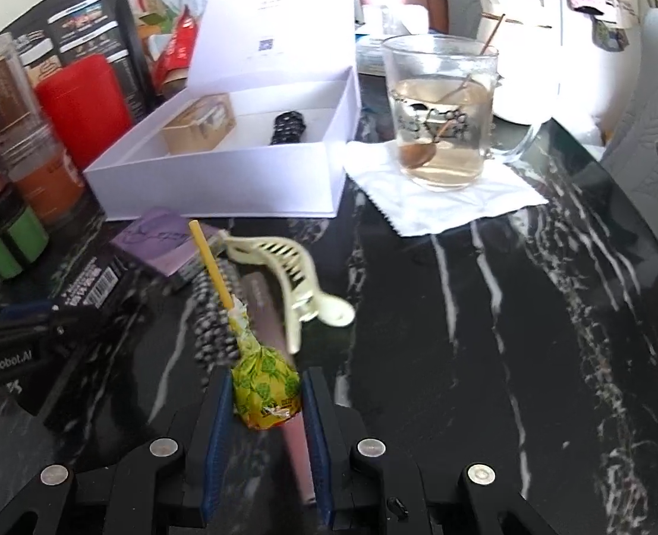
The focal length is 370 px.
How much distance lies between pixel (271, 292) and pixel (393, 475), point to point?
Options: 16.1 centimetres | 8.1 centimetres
16.1 centimetres
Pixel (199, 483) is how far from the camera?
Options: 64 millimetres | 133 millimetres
64 millimetres
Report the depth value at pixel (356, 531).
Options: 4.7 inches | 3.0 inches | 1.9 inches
4.7 inches
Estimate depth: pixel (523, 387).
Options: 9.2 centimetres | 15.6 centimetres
15.6 centimetres
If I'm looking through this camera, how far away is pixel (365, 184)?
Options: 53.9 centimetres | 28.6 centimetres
28.6 centimetres
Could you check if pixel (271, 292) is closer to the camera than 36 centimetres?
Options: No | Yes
Yes
